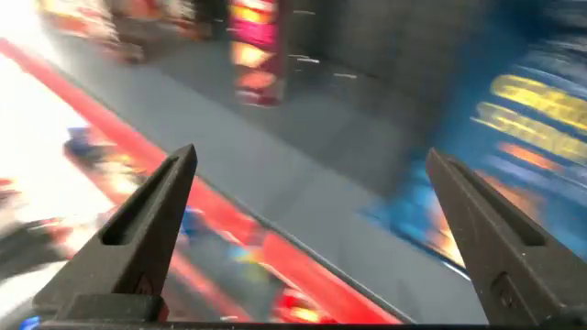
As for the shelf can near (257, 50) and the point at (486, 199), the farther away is the shelf can near (257, 50).
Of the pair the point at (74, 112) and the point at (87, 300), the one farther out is the point at (74, 112).
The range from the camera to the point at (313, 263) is 0.327 m.
